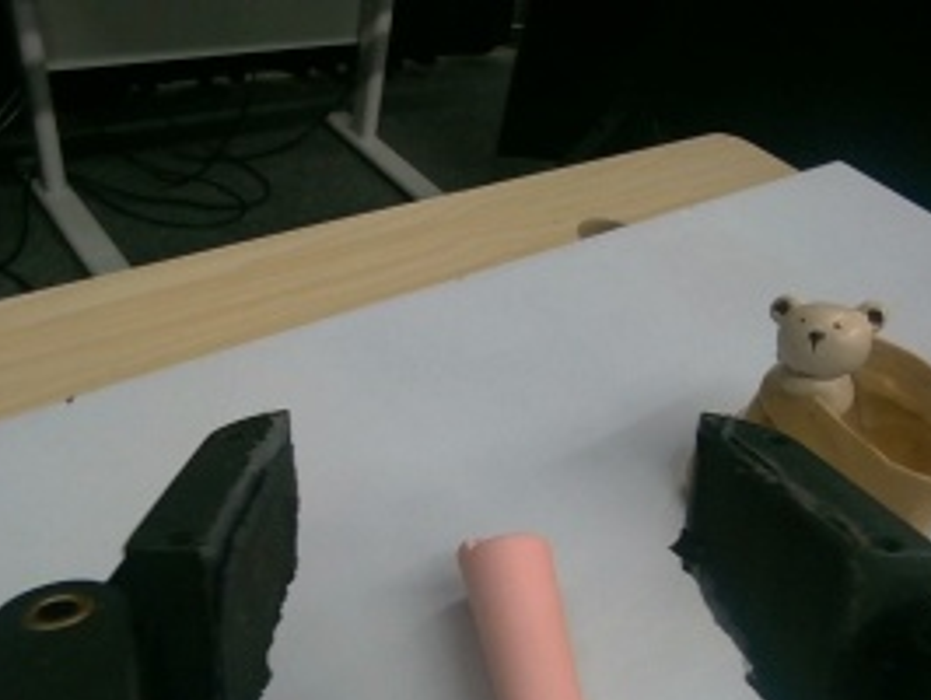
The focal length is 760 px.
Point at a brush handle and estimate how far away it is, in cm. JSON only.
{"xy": [505, 565], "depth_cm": 23.6}
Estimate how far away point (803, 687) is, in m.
0.076
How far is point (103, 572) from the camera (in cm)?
24.9
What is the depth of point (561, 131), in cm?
153.1
